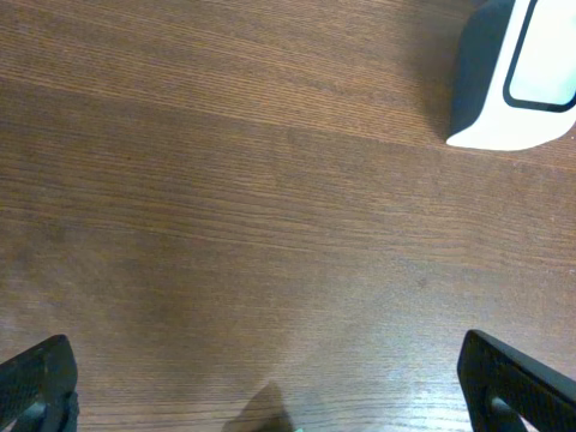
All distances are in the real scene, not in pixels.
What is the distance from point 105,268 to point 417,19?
350 millimetres

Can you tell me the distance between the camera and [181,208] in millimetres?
317

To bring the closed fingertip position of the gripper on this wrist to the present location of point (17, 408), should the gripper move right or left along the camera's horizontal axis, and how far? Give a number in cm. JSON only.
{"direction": "left", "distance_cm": 4.7}

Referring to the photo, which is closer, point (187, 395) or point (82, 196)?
point (82, 196)

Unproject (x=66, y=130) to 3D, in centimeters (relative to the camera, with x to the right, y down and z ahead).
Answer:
(-17.2, -6.7, 29.4)

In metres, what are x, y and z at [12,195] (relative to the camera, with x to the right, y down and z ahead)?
(-0.211, -0.016, 0.286)

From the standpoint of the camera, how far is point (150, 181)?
0.310 meters

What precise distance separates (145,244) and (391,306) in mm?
227

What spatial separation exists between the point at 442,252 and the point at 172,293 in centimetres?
25.1

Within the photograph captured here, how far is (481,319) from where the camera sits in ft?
1.278

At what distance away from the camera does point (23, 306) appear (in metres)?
0.291

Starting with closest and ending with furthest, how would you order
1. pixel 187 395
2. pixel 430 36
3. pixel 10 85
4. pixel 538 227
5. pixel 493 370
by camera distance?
pixel 493 370 < pixel 10 85 < pixel 187 395 < pixel 430 36 < pixel 538 227

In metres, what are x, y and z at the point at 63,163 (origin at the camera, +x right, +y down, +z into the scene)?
(-0.175, -0.041, 0.294)

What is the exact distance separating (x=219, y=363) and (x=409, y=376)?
0.182 metres

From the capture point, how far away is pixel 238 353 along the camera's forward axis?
0.333 meters

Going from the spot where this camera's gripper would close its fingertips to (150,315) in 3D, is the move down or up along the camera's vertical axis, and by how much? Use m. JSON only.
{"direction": "down", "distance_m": 0.047}

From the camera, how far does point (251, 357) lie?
13.21 inches

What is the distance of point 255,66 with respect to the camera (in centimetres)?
32.7

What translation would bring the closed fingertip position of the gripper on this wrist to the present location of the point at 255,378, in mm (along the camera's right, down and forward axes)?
(-24, 108, 242)

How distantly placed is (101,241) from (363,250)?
8.78 inches

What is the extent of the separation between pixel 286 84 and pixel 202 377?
259 mm

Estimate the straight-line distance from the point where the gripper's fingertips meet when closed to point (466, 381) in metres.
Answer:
0.048

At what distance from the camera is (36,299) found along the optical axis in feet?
0.961

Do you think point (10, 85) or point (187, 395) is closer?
point (10, 85)

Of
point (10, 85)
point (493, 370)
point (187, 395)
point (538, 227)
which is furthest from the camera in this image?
point (538, 227)

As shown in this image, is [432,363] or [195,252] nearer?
[195,252]

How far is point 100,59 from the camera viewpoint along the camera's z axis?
29.8 centimetres
